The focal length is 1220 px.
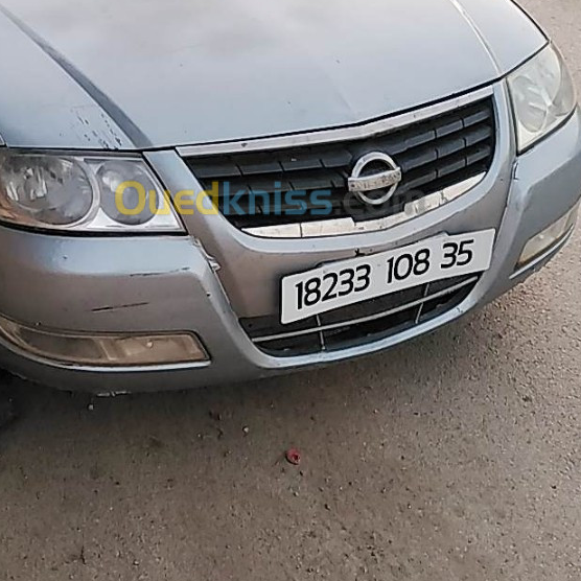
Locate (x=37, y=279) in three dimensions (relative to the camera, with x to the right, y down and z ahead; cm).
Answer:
(-58, -3, 278)

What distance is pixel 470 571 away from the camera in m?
2.85

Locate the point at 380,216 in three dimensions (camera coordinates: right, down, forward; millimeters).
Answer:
(213, -174, 2882)

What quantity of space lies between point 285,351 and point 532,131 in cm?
89

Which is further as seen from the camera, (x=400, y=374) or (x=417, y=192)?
(x=400, y=374)

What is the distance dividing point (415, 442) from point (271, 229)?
0.79 meters

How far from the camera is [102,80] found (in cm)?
295

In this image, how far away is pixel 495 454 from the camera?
320cm

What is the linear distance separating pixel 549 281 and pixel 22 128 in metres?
1.87

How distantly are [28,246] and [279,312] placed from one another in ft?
1.95

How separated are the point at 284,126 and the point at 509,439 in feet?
3.46

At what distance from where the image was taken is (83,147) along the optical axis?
9.15 feet

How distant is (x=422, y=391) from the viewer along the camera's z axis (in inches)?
135

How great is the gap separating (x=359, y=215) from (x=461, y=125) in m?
0.39

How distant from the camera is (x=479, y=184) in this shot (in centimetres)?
303

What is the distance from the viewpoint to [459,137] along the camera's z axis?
3013 mm

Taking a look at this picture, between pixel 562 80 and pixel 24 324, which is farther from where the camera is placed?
pixel 562 80

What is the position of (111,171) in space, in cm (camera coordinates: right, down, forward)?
(-41, -27, 278)

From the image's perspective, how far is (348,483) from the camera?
3.11 meters

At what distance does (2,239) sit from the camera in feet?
9.22
